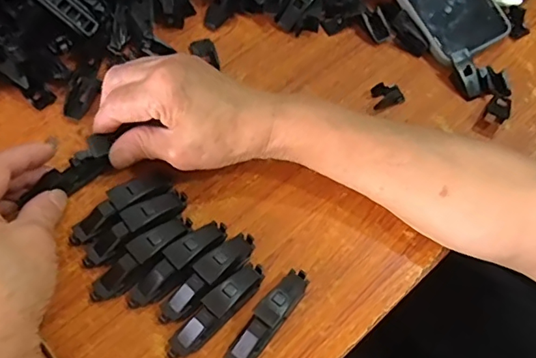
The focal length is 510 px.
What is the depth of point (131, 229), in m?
0.348
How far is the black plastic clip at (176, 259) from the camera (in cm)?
34.9
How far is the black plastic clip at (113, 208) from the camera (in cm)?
36.3
